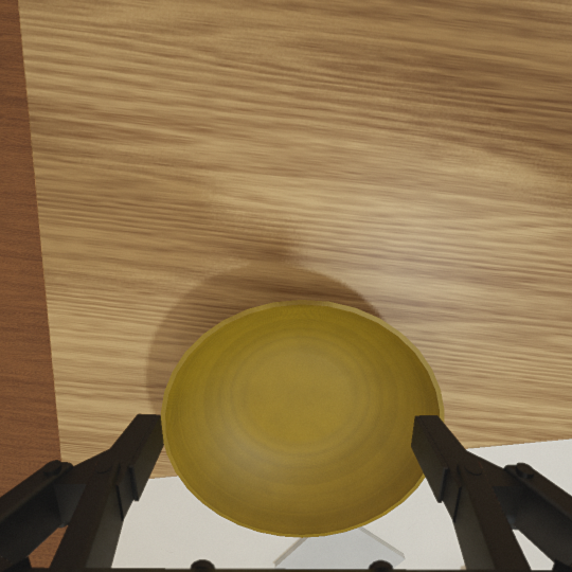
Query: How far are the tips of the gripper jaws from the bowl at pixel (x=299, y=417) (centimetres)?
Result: 15.2 centimetres
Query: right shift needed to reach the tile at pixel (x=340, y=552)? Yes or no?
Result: yes
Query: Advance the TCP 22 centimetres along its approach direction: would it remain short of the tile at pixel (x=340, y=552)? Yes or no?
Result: no
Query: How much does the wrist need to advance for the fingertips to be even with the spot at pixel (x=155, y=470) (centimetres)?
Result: 13.0 centimetres
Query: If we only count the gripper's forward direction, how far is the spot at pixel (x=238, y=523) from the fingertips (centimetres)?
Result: 8.6 centimetres
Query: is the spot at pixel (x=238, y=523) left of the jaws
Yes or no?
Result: yes
